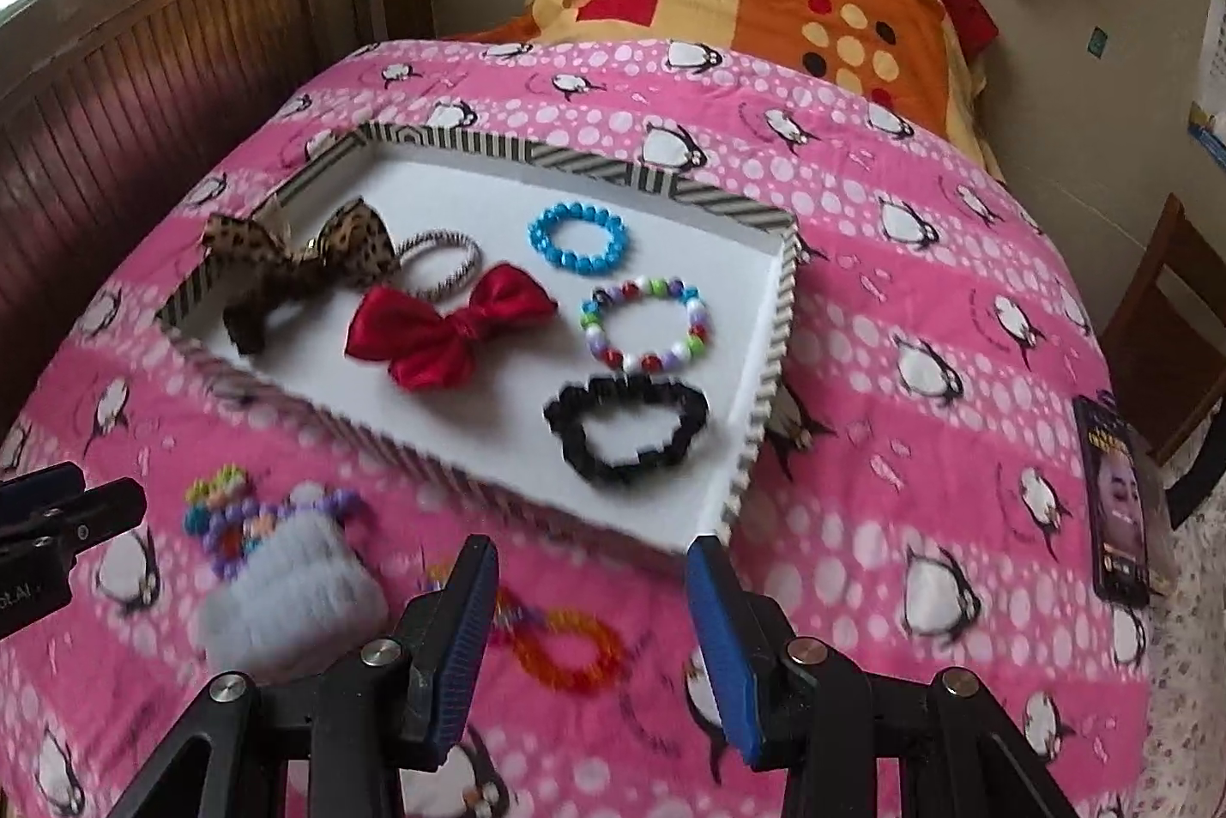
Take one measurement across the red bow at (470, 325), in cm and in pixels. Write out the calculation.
True span ≈ 10.4 cm
Edge pixels: (346, 349), (555, 310)
Span in pixels = √((555 − 346)² + (349 − 310)²) = 213 px
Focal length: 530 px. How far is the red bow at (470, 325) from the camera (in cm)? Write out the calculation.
Depth = focal length × true span ÷ span in pixels = 530 × 10.4 ÷ 213 = 25.9 cm
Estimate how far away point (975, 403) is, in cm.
26.9
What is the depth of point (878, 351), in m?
0.29
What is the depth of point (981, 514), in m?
0.23
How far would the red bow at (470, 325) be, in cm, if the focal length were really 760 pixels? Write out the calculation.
Depth = focal length × true span ÷ span in pixels = 760 × 10.4 ÷ 213 = 37.1 cm
